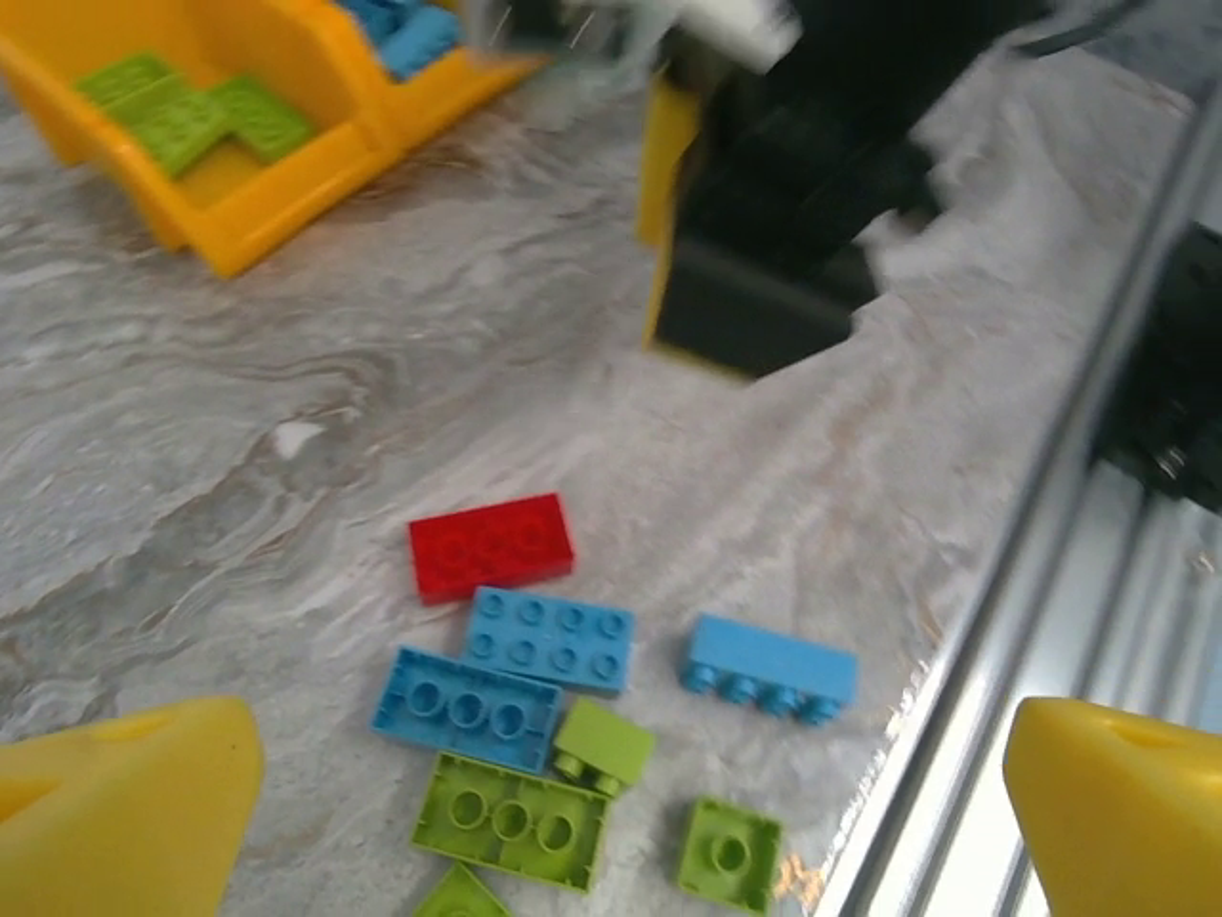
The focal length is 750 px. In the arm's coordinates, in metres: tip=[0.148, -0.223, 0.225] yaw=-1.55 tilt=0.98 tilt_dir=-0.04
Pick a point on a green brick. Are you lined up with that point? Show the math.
Green brick: at (512, 822)
Spot straight below the gripper: (586, 842)
Gap right in the image ≈ -0.026 m
Gap up in the image ≈ 0.007 m
Image right, in the arm's axes = (cos(yaw), sin(yaw)) = (cos(-1.55), sin(-1.55)) = (0.021, -1.000)
Image up, in the arm's axes = (-sin(yaw), cos(yaw)) = (1.000, 0.021)
Move = gap right × image right + gap up × image up = -0.026 × (0.021, -1.000) + 0.007 × (1.000, 0.021) = (0.006, 0.026) m
New position = tip + move = (0.148, -0.223) + (0.006, 0.026) = (0.154, -0.197) m
Distance to move = √(0.006² + 0.026²) = 0.027 m
Lined up (within 0.02 m)? 0.027 ≥ 0.02, so no
